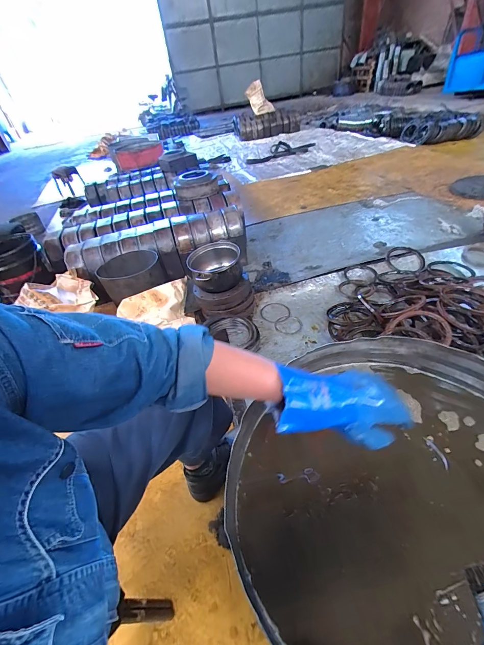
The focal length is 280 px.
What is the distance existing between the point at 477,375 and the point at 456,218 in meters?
1.564

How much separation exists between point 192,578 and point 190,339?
0.647 metres

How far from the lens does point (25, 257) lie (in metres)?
1.620

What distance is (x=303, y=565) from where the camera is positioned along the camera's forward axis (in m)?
0.448

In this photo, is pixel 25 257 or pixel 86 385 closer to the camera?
pixel 86 385

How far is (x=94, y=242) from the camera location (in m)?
1.532

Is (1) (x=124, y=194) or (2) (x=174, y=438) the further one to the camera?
(1) (x=124, y=194)

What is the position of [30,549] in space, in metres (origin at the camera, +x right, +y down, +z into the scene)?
(-0.164, 0.177, 0.221)

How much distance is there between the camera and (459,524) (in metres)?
0.431

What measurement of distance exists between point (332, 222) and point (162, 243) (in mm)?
1056

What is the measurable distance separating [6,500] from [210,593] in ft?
2.036

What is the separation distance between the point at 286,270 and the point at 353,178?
1431mm

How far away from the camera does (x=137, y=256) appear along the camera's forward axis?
134.9 cm

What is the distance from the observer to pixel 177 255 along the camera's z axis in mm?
1439

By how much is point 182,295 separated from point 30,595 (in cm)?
108.3

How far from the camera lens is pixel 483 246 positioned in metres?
1.403

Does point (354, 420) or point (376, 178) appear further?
point (376, 178)

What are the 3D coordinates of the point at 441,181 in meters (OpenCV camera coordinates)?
(1.486, -1.048, 2.124)

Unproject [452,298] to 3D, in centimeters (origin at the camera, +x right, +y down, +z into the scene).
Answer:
(73.1, -8.2, 98.9)

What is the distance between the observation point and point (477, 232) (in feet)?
4.966

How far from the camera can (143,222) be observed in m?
1.660

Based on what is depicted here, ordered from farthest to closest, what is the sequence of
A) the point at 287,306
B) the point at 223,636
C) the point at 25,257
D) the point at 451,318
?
the point at 25,257 → the point at 287,306 → the point at 451,318 → the point at 223,636

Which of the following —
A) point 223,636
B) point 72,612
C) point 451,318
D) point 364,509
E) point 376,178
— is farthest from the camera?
point 376,178
